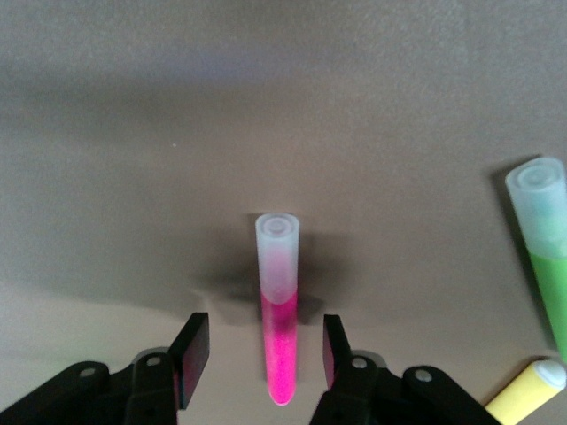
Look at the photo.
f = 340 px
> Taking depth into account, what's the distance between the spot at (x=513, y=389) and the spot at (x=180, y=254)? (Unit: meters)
0.20
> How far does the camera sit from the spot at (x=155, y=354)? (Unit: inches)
5
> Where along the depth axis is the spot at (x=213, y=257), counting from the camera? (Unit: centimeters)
14
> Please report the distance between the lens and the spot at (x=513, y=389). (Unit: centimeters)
19
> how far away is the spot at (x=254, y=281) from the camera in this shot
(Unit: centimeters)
15
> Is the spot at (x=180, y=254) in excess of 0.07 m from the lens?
Yes.
